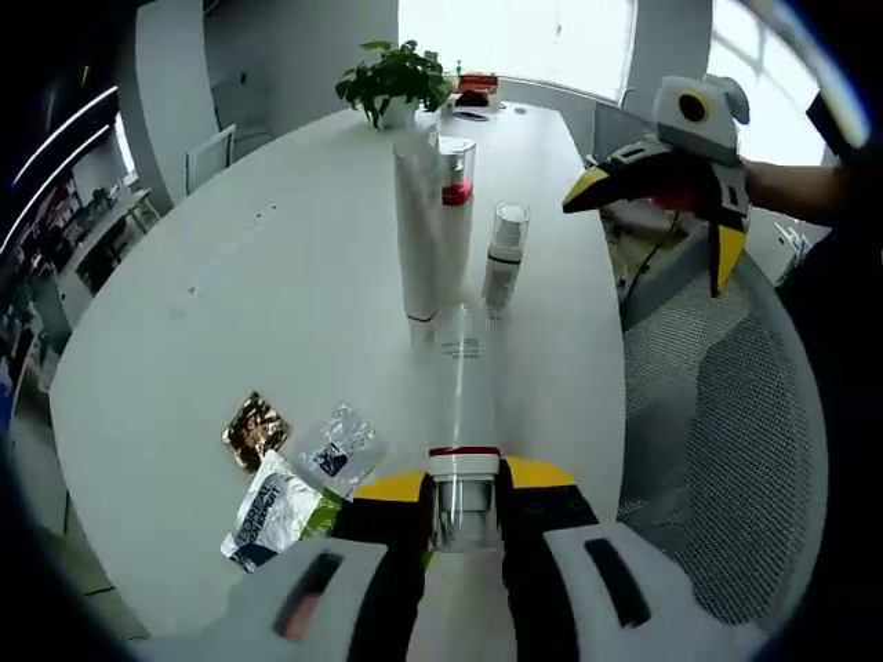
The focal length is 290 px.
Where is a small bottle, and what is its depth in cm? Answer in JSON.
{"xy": [511, 217], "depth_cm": 20.8}
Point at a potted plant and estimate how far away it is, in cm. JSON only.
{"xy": [396, 88], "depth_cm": 65.8}
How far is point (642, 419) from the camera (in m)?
0.234
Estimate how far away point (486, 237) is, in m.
0.391
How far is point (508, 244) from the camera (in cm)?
22.2
